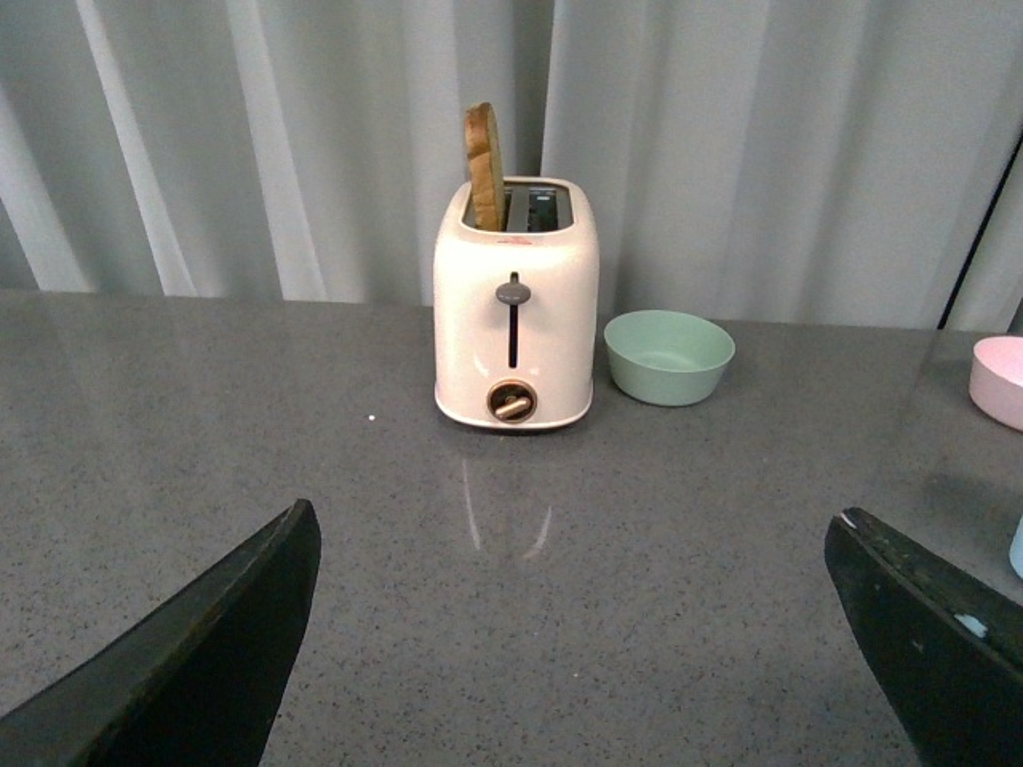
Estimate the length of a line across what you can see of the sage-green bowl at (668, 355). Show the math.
Real size ≈ 11.1 cm
Opposite edges: (609, 357), (731, 357)
Size in pixels = 731 - 609 = 122 px
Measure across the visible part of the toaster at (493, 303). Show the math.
Real size ≈ 12.2 cm
Opposite edges: (433, 303), (595, 303)
Size in pixels = 595 - 433 = 162 px
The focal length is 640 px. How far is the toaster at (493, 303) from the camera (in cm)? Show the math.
Depth = focal length * real size / size in pixels = 640 * 12.2 / 162 = 48.2 cm
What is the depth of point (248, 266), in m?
0.77
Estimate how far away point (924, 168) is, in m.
0.64
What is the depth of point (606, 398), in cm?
59.1
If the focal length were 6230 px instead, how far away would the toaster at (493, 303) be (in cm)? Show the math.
Depth = focal length * real size / size in pixels = 6230 * 12.2 / 162 = 469.2 cm
